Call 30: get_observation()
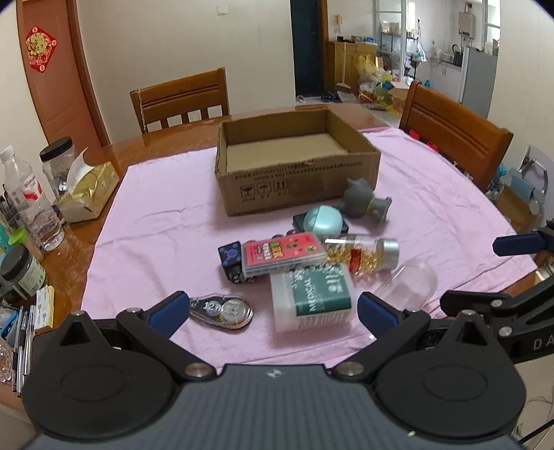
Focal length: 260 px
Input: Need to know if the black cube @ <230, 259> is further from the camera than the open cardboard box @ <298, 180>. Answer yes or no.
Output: No.
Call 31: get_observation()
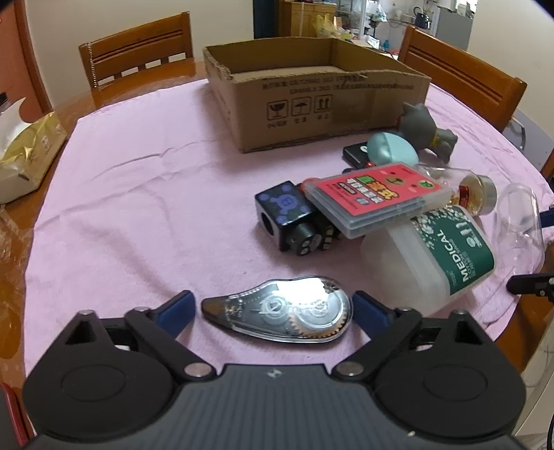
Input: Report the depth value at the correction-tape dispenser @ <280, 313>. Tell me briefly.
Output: Somewhere near 0.139 meters.
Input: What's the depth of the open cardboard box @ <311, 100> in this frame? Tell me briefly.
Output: About 0.221 meters.
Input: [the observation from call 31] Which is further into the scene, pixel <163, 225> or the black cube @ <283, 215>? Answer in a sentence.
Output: Pixel <163, 225> sits farther back.
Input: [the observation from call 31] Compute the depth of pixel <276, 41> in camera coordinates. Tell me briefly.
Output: 0.361 meters, roughly.
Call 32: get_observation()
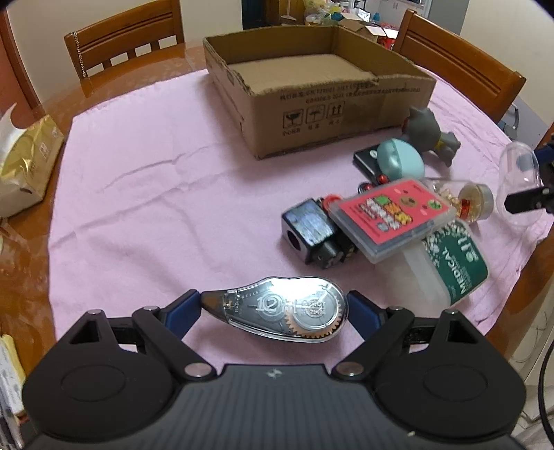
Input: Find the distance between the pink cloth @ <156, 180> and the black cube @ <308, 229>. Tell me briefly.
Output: Roughly 0.161 meters in a straight line.
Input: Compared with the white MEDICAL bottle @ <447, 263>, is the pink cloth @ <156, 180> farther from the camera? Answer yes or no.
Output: Yes.
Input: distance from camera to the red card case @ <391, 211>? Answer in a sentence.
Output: That's 0.165 meters.
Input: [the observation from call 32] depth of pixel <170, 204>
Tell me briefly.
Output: 0.222 meters.
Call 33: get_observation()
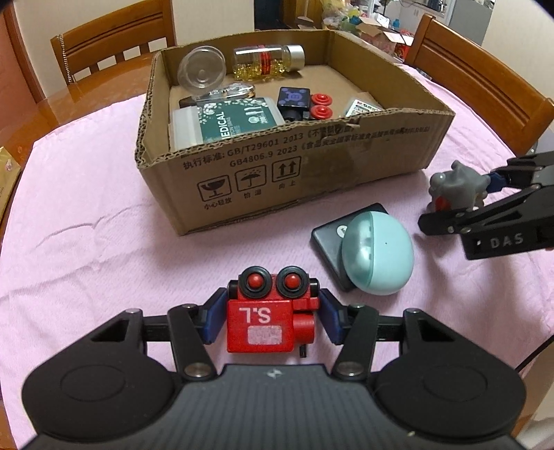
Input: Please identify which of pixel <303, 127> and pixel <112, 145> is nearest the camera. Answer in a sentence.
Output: It's pixel <303, 127>.
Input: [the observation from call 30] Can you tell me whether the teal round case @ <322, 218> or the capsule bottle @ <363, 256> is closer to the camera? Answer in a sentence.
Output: Pretty sure it's the capsule bottle.
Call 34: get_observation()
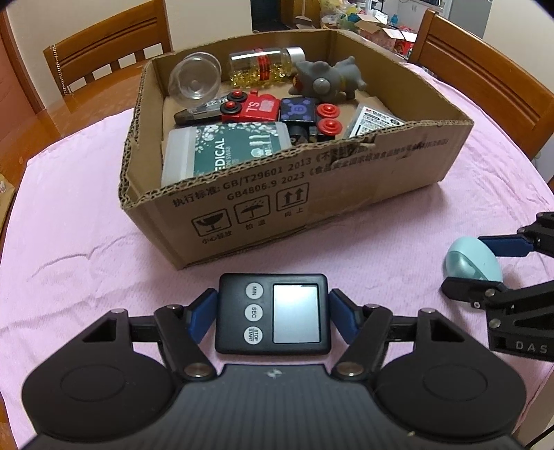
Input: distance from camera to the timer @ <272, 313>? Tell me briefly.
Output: 0.142 meters, roughly.
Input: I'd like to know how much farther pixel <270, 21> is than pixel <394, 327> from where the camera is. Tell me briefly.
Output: About 2.774 meters.
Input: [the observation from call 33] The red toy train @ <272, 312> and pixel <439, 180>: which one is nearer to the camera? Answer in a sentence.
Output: The red toy train @ <272, 312> is nearer the lens.
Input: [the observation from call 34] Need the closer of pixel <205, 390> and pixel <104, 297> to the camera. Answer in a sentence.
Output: Pretty sure it's pixel <205, 390>.
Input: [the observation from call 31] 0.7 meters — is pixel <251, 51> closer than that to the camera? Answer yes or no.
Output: Yes.
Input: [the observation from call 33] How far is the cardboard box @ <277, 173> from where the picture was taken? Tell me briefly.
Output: 0.167 meters from the camera.
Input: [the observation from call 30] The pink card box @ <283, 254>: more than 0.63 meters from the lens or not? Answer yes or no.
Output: No.
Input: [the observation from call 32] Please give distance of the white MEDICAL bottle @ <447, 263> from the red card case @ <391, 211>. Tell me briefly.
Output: About 0.056 meters.
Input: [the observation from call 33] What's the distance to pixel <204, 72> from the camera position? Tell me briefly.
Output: Roughly 0.263 meters from the viewpoint.
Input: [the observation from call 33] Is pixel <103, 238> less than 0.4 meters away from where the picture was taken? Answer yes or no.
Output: Yes.
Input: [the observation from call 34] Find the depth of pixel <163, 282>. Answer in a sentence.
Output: The camera is 0.168 meters from pixel <163, 282>.
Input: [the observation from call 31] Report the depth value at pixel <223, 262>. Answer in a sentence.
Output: The camera is 0.171 meters from pixel <223, 262>.
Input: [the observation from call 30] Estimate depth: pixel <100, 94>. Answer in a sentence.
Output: That's 1.647 meters.
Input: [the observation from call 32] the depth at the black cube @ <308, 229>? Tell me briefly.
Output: Maybe 0.180 meters.
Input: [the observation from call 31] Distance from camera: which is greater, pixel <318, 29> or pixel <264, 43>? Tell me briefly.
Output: Looks like pixel <318, 29>.
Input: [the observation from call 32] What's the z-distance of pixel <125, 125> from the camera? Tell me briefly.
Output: Looks like 0.291 meters.
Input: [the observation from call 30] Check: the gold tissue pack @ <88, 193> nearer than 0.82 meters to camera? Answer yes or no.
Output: Yes.
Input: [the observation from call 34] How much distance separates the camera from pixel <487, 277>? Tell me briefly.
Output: Roughly 0.136 meters.
